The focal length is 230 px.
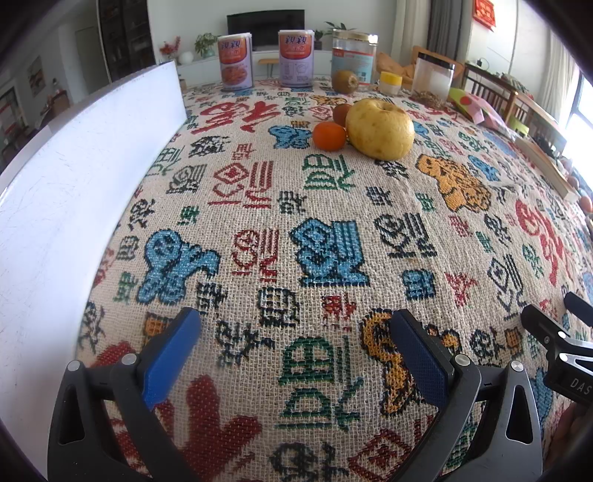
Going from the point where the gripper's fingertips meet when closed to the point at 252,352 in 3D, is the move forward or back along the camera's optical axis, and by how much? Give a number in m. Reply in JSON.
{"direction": "back", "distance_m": 0.028}

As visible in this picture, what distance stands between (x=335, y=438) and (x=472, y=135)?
0.464 meters

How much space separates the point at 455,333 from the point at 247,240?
14.1 centimetres

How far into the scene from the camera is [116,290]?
11.8cm

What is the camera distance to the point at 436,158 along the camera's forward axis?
0.212 meters

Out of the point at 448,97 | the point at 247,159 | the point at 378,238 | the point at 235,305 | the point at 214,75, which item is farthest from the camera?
the point at 214,75

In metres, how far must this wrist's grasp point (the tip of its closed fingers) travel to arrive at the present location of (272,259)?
0.029

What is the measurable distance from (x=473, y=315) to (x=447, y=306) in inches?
0.91

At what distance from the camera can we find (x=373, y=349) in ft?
0.334

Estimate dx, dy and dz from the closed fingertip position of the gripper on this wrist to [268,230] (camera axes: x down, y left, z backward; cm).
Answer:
(-4.4, 1.6, -1.7)

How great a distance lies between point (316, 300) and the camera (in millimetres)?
119

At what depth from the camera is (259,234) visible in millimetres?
145

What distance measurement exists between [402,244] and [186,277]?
0.139 metres

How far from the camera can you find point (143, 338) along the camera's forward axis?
10.2cm

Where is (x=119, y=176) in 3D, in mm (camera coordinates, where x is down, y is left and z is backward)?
(-60, 151, -150)

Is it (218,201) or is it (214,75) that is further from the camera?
(214,75)

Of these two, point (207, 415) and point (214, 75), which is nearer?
point (207, 415)

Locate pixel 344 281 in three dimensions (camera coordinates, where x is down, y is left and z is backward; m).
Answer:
(0.020, -0.028, -0.125)

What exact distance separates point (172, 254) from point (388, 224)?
0.149 metres

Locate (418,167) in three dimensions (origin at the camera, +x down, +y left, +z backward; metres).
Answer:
(-0.078, -0.126, -0.196)

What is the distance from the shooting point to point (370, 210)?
0.522 ft

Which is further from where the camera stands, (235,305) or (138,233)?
(138,233)

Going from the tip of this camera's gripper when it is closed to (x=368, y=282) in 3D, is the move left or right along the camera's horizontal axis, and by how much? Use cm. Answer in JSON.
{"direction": "right", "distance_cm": 4.3}

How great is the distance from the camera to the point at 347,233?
0.478 ft

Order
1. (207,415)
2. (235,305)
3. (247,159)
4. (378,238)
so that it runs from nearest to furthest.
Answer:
(207,415) < (235,305) < (378,238) < (247,159)

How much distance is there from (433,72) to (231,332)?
0.538 meters

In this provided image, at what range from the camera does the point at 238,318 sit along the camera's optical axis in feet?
0.369
